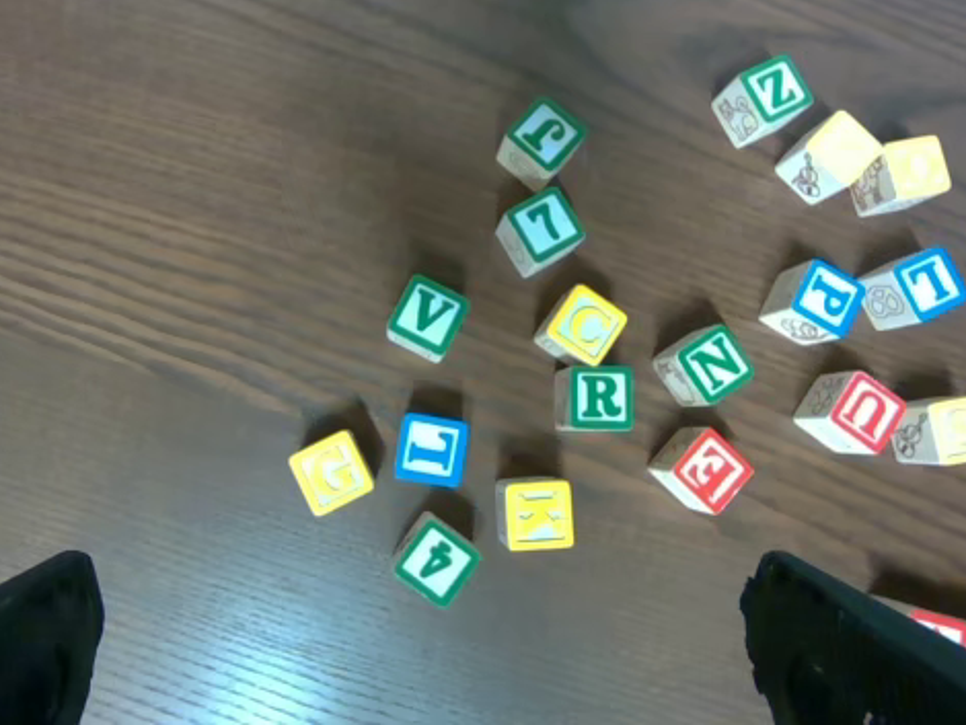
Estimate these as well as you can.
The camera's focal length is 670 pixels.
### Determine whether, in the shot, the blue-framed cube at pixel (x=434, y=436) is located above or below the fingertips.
above

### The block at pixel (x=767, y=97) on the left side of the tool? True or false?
false

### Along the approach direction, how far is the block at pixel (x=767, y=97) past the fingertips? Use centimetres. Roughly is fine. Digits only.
29

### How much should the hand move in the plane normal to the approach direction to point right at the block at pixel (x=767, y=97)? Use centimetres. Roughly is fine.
18 to the right / 4 up

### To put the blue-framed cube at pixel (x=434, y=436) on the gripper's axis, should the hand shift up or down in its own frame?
down

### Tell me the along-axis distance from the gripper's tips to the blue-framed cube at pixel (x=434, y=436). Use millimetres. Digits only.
189

